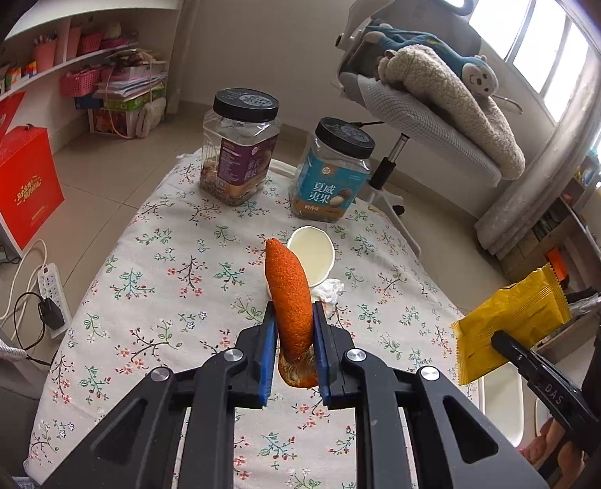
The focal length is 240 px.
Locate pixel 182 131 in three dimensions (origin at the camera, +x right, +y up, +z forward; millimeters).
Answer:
(-570, 556, 976)

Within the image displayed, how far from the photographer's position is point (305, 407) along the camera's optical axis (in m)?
0.214

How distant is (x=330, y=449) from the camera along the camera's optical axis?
7.34 inches

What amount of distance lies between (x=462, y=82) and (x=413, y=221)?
0.788m

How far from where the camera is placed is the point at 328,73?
91.9 cm

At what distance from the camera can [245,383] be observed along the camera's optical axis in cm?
6.6

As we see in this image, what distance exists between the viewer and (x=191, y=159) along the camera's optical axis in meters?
0.416

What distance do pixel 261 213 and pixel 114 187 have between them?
25.57 inches

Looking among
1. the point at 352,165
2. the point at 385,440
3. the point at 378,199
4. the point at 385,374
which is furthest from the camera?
the point at 378,199

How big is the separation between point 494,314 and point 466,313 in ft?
2.819

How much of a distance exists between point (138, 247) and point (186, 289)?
0.093m

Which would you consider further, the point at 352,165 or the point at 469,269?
the point at 469,269

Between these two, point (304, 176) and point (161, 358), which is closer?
point (161, 358)

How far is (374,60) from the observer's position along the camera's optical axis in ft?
1.784

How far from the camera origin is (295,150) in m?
1.153

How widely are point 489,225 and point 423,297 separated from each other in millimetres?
1230

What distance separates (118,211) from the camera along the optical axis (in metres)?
0.581

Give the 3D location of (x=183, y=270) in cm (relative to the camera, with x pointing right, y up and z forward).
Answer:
(-14.5, -3.1, 27.2)

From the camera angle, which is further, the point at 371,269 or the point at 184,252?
the point at 371,269

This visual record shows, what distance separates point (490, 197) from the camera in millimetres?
1221

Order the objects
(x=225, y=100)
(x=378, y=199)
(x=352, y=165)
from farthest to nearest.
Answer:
(x=378, y=199), (x=352, y=165), (x=225, y=100)

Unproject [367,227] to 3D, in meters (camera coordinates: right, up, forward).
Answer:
(0.126, 0.032, 0.443)

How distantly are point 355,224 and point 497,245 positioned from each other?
1.342 metres
